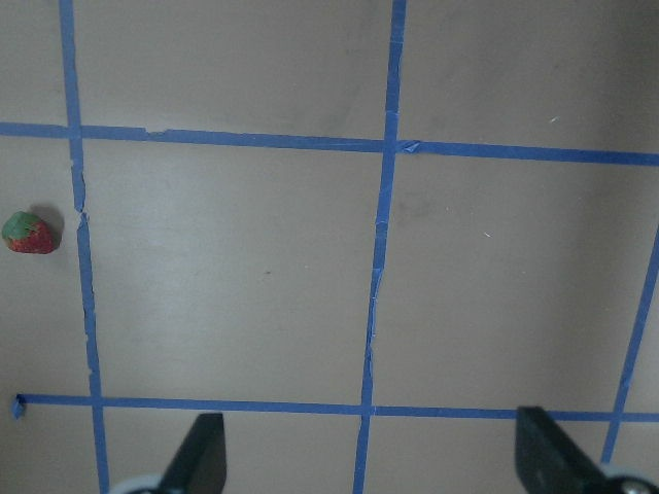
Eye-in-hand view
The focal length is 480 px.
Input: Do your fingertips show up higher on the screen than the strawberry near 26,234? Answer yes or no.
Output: No.
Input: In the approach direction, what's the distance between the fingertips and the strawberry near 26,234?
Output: It's 7.9 in.
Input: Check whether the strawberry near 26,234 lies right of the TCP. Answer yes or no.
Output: no
